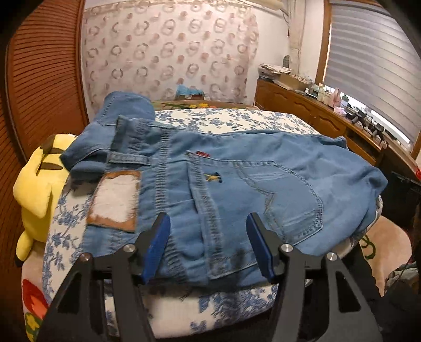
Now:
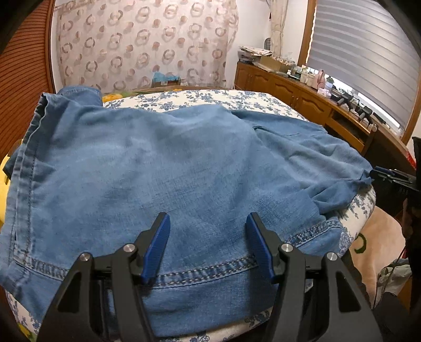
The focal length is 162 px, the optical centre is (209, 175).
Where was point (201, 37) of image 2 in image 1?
[224, 53]
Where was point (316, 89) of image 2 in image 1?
[332, 108]
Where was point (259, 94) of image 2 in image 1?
[286, 115]
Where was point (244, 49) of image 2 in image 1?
[264, 67]
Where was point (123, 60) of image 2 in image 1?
[148, 70]
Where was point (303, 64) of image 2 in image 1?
[320, 83]
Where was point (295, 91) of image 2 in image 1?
[312, 110]
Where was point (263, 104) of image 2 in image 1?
[291, 125]
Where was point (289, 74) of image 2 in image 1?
[306, 92]
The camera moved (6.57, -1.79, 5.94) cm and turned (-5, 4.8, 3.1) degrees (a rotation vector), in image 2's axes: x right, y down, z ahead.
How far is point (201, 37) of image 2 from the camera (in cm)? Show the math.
In image 1: (224, 53)
Lens distortion: too large to triangulate
Depth ~ 144.9 cm
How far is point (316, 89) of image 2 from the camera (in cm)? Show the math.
In image 1: (332, 108)
Lens distortion: too large to triangulate
Depth ~ 120.2 cm
